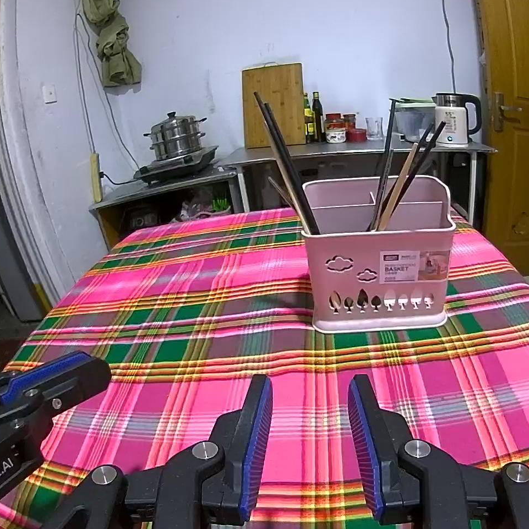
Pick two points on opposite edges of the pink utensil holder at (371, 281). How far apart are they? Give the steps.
Actual size ≈ 13.9 cm
Edges: (307, 256), (450, 251)
Apparent size = sqrt((450 - 307)^2 + (256 - 251)^2) = 143 px
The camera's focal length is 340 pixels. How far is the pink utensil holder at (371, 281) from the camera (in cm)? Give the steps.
Distance from the camera = focal length * actual size / apparent size = 340 * 13.9 / 143 = 33.0 cm
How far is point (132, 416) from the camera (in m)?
0.29
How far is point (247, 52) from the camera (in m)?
1.39
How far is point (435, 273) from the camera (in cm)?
31.9
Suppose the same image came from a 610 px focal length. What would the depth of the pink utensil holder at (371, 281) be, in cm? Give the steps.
Distance from the camera = focal length * actual size / apparent size = 610 * 13.9 / 143 = 59.3 cm
